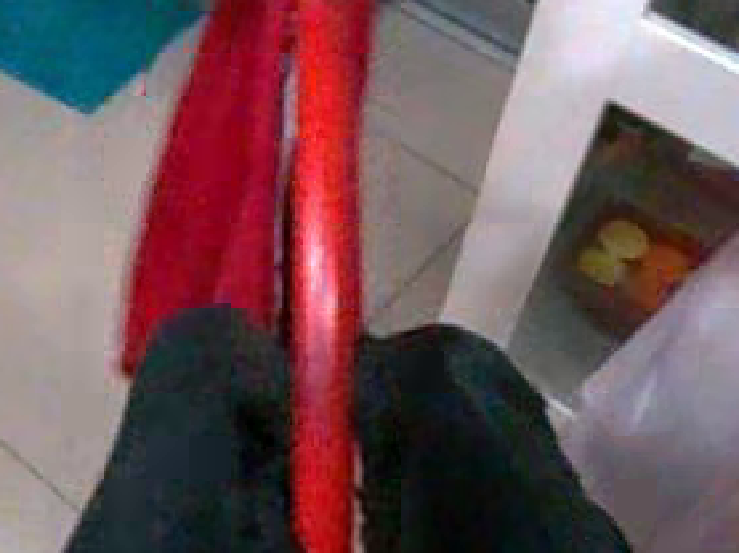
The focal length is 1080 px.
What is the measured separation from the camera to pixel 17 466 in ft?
3.009

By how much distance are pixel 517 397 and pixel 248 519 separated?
24 mm

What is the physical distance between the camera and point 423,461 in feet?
0.243

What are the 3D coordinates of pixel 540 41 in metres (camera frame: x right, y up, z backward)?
(0.109, 0.153, -0.711)

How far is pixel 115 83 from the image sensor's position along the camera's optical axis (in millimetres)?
1195

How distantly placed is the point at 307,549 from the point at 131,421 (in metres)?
0.016

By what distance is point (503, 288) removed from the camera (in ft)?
2.949

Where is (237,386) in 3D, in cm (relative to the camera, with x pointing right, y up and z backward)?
(-1.0, -0.8, -7.8)

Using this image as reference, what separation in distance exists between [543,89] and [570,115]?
25mm

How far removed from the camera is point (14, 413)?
0.943 m

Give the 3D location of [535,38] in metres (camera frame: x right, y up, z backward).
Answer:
(0.106, 0.155, -0.713)

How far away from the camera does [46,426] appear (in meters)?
0.942

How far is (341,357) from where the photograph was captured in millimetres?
81

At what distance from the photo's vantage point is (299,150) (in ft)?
0.293

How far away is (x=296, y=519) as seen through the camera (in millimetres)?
72
